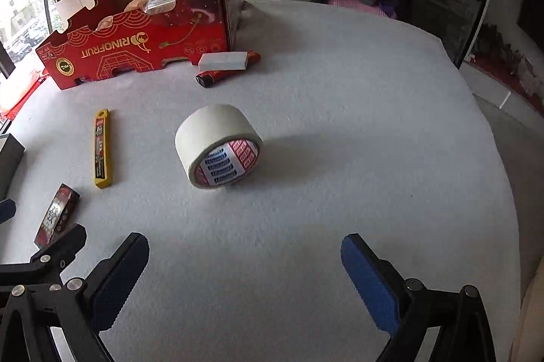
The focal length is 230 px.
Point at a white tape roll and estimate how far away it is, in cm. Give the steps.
Pixel: (218, 145)
Opposite edges: (184, 168), (249, 122)
Span in the image = √((249 - 184)² + (168 - 122)²) = 80 px
Actual span ≈ 4.7 cm
Distance from the camera = focal length · actual span / span in the image = 230 · 4.7 / 80 = 13.5 cm
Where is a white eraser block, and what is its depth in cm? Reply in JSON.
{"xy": [234, 60], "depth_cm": 22.1}
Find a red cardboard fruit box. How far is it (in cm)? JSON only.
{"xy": [139, 41], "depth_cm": 22.1}
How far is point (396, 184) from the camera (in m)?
0.157
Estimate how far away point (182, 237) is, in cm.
15.0
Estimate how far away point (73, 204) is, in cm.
16.3
